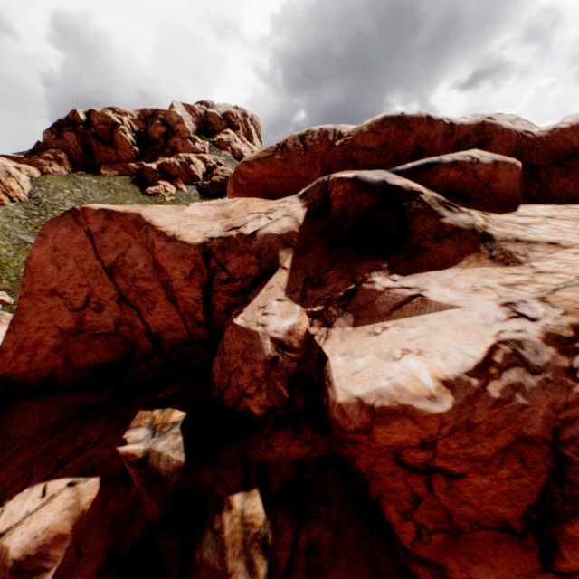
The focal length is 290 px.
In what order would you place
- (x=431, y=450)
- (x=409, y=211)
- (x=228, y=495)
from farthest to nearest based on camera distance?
1. (x=409, y=211)
2. (x=228, y=495)
3. (x=431, y=450)

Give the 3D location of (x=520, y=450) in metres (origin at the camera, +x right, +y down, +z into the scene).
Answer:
(5.81, 4.03, 7.27)

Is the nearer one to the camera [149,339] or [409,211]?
[409,211]

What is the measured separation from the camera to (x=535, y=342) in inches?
314

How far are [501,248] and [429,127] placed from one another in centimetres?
1074

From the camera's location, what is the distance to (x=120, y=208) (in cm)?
1822

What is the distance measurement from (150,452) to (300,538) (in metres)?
5.81

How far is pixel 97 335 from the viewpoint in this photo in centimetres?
1855

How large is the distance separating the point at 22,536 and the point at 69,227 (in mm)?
15679

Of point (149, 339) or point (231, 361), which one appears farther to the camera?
point (149, 339)

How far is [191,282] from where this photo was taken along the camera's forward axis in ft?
53.8

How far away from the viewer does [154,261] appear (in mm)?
17250

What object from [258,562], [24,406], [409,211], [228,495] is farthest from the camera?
[24,406]

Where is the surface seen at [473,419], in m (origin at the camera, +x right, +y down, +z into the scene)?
(4.52, 3.18, 7.10)

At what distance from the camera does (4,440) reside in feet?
46.5

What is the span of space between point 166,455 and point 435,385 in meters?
9.26

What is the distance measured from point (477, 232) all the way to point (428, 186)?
424 centimetres

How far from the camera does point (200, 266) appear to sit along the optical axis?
16219 mm

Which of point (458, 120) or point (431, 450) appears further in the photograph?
point (458, 120)

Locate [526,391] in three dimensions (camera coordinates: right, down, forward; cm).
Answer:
(591, 254, 723)

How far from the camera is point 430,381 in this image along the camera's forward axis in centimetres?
771

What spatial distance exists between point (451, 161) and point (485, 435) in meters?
14.4

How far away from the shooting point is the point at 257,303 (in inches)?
519
